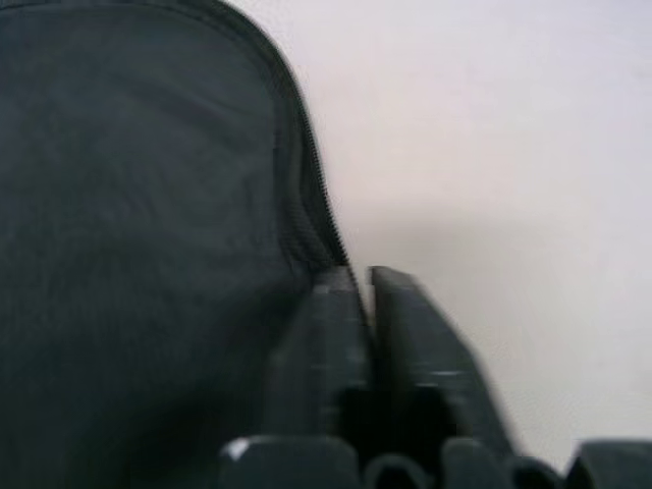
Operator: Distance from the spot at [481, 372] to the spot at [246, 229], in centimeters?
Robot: 7.0 centimeters
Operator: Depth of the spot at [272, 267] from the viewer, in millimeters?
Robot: 104 millimeters
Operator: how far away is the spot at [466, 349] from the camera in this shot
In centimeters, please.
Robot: 7.0 centimeters
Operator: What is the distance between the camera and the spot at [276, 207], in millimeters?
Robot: 112 millimeters
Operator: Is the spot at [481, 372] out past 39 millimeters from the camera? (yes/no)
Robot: yes
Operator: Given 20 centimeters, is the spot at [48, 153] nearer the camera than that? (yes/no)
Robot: yes
